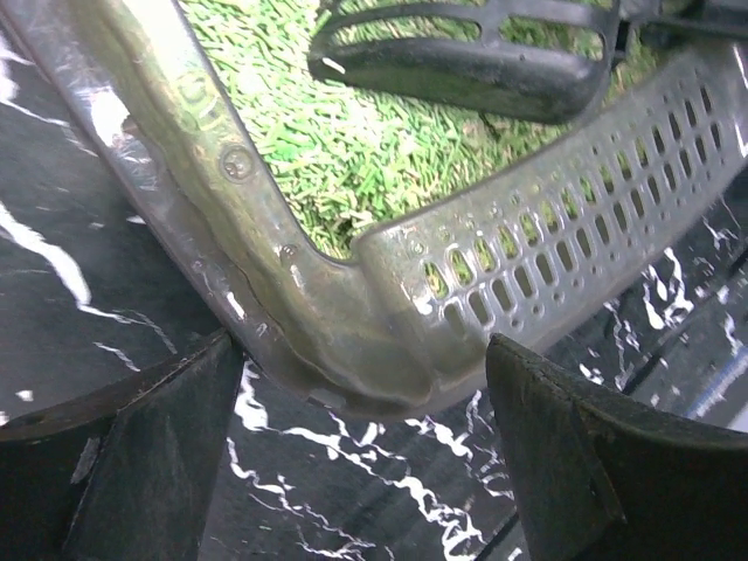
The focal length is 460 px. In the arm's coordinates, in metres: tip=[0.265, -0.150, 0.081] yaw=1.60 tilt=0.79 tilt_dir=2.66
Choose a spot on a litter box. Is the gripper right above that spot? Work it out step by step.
Litter box: at (386, 333)
Going straight down, the gripper lands at: (359, 341)
Offset right in the image ~ 0.002 m
Offset up in the image ~ 0.007 m
Image right, in the arm's axes = (cos(yaw), sin(yaw)) = (cos(1.60), sin(1.60)) = (-0.029, 1.000)
Image up, in the arm's axes = (-sin(yaw), cos(yaw)) = (-1.000, -0.029)
Move = offset right * image right + offset up * image up = 0.002 * (-0.029, 1.000) + 0.007 * (-1.000, -0.029) = (-0.007, 0.002) m
New position = tip + move = (0.265, -0.150) + (-0.007, 0.002) = (0.258, -0.148) m
Length of the move = sqrt((-0.007)**2 + 0.002**2) = 0.007 m
Lined up (within 0.02 m)? 0.007 < 0.02, so yes
